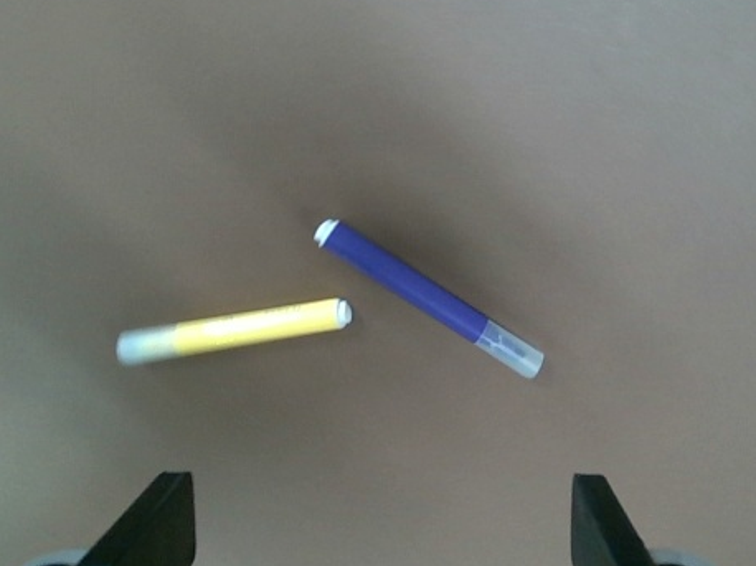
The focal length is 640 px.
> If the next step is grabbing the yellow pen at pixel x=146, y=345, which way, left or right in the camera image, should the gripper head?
left
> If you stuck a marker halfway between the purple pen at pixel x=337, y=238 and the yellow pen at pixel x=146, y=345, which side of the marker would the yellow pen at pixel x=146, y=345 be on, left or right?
left
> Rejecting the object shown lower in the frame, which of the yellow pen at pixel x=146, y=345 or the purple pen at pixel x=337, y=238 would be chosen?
the purple pen
